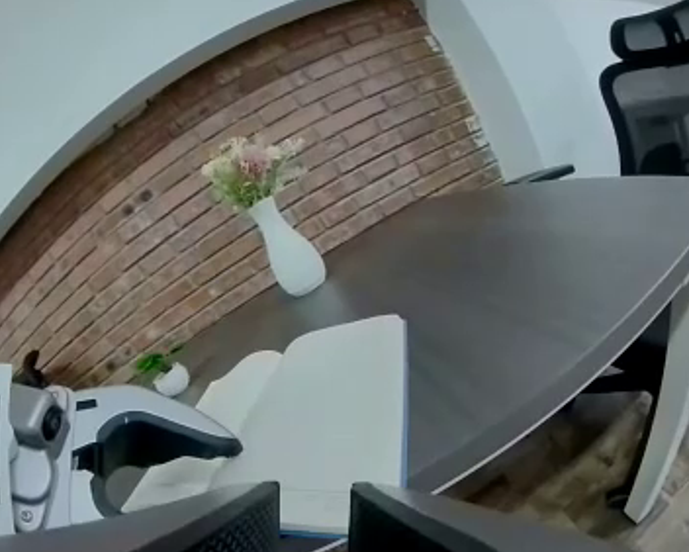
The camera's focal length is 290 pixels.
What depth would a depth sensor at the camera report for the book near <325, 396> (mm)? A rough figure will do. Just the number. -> 216
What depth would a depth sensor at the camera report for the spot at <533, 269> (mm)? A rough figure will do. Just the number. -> 261
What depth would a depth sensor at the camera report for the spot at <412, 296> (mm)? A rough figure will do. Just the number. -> 337
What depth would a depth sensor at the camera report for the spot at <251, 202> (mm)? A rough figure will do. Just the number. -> 542
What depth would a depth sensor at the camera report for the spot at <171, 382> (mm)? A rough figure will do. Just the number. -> 421
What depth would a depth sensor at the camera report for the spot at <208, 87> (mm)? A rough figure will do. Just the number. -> 772
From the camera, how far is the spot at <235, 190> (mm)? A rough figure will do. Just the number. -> 519
